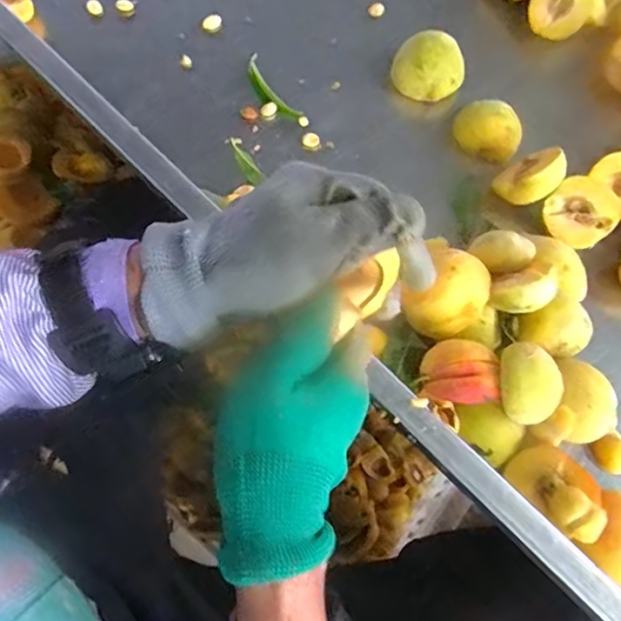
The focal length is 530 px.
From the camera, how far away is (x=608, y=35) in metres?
0.554

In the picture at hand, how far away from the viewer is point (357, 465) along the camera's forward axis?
23.33 inches

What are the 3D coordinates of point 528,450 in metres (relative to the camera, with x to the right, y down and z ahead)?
(0.154, 0.099, 0.378)

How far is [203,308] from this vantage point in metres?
0.259

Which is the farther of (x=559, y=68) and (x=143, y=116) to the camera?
(x=559, y=68)

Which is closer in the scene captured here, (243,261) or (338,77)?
(243,261)

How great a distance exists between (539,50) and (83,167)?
0.504m

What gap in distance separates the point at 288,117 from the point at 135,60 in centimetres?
15.9

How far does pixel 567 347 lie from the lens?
1.336 feet

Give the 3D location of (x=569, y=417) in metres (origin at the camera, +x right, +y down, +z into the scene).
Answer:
(0.184, 0.076, 0.380)

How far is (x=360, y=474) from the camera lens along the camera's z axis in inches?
23.24

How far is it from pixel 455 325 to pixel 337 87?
0.887 ft

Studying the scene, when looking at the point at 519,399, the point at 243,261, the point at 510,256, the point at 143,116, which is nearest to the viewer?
the point at 243,261

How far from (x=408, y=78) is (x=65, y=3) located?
0.345m

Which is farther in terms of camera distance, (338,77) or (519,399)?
(338,77)

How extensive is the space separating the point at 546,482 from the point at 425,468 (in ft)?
0.920

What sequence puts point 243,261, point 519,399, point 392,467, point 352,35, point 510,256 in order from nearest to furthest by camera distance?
point 243,261 → point 519,399 → point 510,256 → point 352,35 → point 392,467

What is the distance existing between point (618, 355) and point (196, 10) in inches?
19.89

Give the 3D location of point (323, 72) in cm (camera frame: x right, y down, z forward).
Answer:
(1.3, -23.3, 52.3)

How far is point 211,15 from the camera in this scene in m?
0.525

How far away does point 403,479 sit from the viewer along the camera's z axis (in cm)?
61.5

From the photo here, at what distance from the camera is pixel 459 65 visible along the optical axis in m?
0.497

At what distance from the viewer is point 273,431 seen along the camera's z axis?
0.234 meters
